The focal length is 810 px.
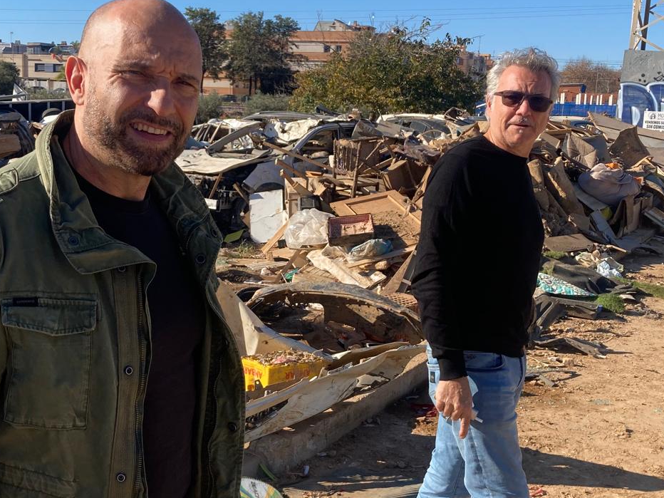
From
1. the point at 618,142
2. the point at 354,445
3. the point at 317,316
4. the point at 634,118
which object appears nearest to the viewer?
the point at 354,445

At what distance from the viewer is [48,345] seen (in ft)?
4.66

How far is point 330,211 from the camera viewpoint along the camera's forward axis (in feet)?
39.1

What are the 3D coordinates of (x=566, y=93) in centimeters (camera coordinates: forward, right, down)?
(6767, 1932, -1283)

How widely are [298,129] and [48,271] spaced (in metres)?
13.6

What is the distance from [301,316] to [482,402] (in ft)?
14.0

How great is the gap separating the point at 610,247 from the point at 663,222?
2.63 m

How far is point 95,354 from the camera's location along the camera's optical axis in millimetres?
1475

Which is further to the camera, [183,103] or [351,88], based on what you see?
[351,88]

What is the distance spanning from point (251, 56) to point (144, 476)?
5271 cm

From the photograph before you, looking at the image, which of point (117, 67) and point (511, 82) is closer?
point (117, 67)

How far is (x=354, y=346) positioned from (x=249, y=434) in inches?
90.6

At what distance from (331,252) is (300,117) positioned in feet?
22.1

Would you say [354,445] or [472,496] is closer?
[472,496]

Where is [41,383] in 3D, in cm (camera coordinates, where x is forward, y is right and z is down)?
(142, -52, 24)

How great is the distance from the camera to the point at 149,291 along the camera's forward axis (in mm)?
1685

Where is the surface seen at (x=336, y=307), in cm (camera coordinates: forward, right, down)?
(697, 4, 50)

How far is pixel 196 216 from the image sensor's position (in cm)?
191

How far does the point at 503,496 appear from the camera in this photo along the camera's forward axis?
277 centimetres

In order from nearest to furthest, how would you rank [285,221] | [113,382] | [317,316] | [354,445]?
[113,382]
[354,445]
[317,316]
[285,221]

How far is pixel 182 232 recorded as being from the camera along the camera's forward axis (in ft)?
6.09

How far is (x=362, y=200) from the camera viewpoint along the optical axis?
11322 mm

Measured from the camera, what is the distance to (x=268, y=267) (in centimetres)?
992
